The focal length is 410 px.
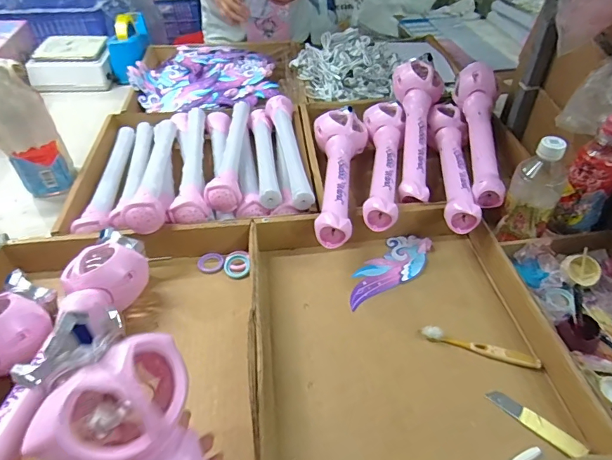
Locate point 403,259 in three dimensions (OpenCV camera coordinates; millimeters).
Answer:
(147, 44, 608)

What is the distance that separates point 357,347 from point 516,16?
1167 millimetres

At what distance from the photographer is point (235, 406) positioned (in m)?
0.45

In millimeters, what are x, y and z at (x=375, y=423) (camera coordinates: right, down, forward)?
(76, 210, 446)

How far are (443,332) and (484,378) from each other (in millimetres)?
70

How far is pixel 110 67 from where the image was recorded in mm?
1008

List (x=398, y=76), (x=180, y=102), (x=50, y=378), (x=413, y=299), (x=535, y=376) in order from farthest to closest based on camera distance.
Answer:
(x=180, y=102) → (x=398, y=76) → (x=413, y=299) → (x=535, y=376) → (x=50, y=378)

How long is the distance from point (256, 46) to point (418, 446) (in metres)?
0.99

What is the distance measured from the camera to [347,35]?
3.082 ft

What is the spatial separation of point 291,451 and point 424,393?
0.526ft

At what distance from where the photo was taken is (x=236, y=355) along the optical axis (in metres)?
0.50

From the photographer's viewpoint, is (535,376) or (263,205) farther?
(263,205)

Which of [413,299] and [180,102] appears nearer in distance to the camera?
[413,299]

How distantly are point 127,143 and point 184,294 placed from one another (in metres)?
0.37

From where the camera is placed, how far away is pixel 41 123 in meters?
0.67

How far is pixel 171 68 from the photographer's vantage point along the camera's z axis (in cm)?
97.3

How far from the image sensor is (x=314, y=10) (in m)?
1.84

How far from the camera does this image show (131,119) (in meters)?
0.85

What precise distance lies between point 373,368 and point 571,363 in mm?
215

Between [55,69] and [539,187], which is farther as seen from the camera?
[55,69]

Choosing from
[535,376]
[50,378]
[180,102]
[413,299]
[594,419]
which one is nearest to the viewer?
[50,378]

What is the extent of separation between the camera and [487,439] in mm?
431

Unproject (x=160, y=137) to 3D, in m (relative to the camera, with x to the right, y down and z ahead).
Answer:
(-0.262, -0.168, 0.753)
